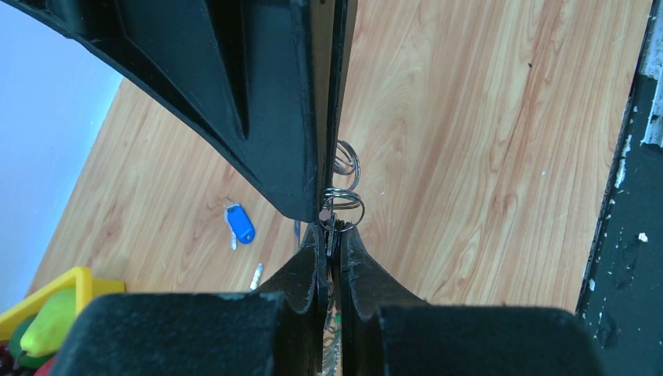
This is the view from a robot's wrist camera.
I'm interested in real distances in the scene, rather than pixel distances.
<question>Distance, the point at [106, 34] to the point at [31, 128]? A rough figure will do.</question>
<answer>approx. 0.62m</answer>
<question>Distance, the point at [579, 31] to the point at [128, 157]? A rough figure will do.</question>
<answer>approx. 0.58m</answer>
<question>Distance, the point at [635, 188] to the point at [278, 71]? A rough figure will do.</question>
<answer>approx. 0.26m</answer>
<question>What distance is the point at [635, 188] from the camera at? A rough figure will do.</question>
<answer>approx. 0.23m</answer>
